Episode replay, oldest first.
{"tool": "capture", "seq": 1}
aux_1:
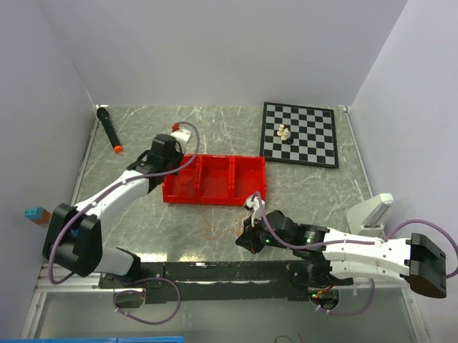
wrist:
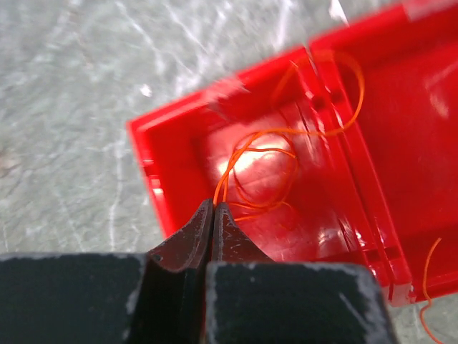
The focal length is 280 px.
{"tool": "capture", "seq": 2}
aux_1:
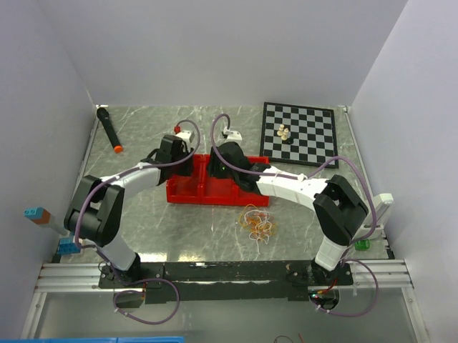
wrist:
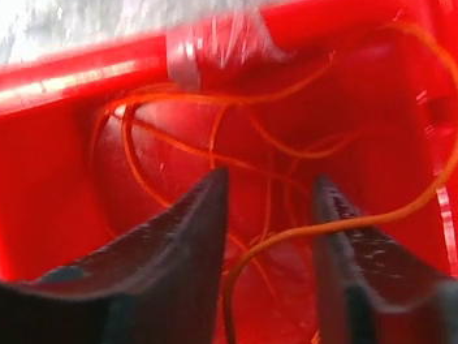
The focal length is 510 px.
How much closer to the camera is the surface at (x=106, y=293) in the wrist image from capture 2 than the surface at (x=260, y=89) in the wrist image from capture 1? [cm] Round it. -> 11
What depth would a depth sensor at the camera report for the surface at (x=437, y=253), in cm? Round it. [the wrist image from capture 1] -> 19
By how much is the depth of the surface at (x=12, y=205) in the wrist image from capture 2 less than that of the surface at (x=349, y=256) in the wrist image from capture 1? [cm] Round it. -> 10
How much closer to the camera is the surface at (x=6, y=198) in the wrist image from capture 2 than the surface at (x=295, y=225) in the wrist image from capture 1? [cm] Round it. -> 11
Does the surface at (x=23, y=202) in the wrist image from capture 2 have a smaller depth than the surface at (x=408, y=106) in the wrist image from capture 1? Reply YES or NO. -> YES
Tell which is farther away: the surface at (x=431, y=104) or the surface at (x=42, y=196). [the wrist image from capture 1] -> surface at (x=42, y=196)
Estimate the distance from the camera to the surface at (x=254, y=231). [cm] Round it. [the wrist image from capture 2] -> 20
